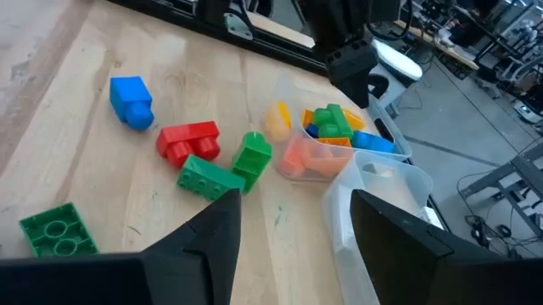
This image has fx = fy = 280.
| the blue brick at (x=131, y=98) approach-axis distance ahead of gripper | 193 mm |
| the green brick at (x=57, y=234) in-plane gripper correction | left 169 mm, then down 69 mm |
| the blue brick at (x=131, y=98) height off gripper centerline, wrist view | up 9 mm |
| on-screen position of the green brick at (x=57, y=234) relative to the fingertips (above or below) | below |
